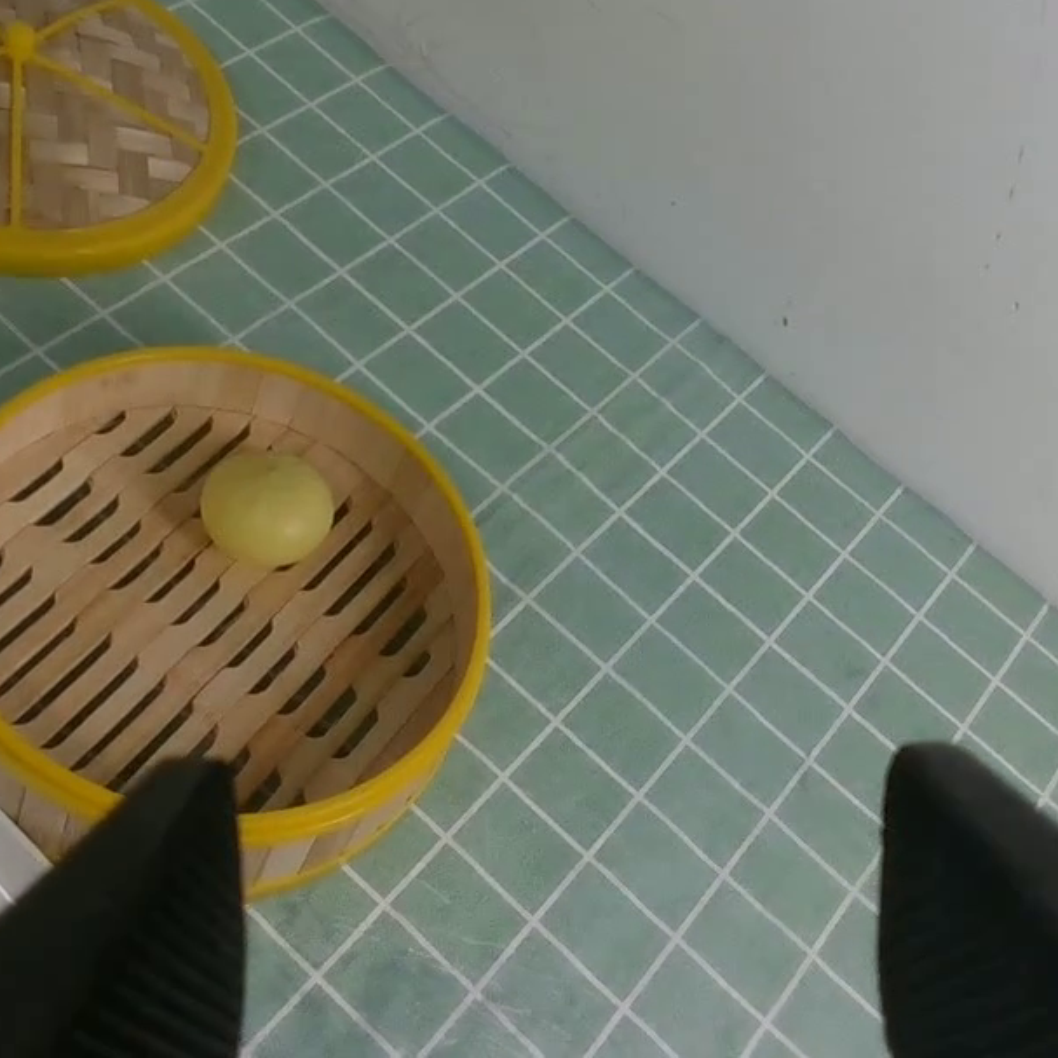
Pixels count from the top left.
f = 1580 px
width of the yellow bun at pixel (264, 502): 5.4 centimetres
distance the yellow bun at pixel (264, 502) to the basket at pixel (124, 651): 8.1 centimetres
